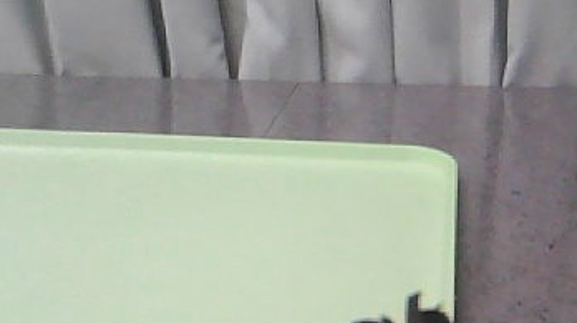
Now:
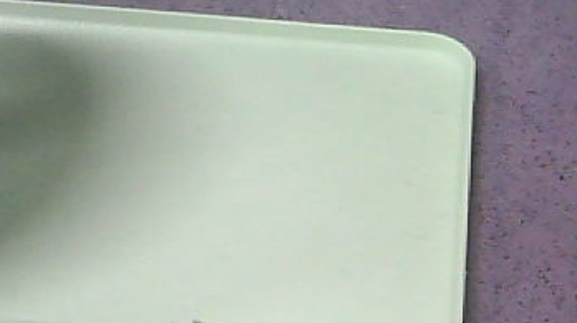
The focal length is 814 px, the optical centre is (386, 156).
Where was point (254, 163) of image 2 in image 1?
[232, 235]
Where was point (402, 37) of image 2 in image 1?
[384, 153]
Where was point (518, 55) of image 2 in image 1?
[499, 171]
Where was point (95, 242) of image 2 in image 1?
[54, 289]
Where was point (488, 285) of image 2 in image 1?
[481, 322]
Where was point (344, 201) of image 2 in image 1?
[325, 261]
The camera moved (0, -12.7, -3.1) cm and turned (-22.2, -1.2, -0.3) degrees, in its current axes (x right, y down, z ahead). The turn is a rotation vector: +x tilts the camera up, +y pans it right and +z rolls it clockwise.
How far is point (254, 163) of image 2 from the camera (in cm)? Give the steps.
Match in image 1: (232, 235)
Lens distortion: small
Corrected for the turn = (232, 235) rotated by (22.2, 1.2, 0.3) degrees = (245, -88)
Parallax in y = -88 - 163 = -251 px
Pixels from centre = -88 - 156 = -244 px
Depth = (focal length · move down - pixels from centre · move ahead) / parallax = (814 · (-12.7) - (-244) · (-3.1)) / (-251) = (-10337.8 - 756.4) / (-251) = -11094.2 / (-251) = 44.2 cm
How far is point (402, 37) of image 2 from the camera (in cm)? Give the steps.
Match in image 1: (384, 153)
Lens distortion: small
Corrected for the turn = (384, 153) rotated by (22.2, 1.2, 0.3) degrees = (403, -180)
Parallax in y = -180 - 37 = -217 px
Pixels from centre = -180 - 156 = -336 px
Depth = (focal length · move down - pixels from centre · move ahead) / parallax = (814 · (-12.7) - (-336) · (-3.1)) / (-217) = (-10337.8 - 1041.6) / (-217) = -11379.4 / (-217) = 52.4 cm
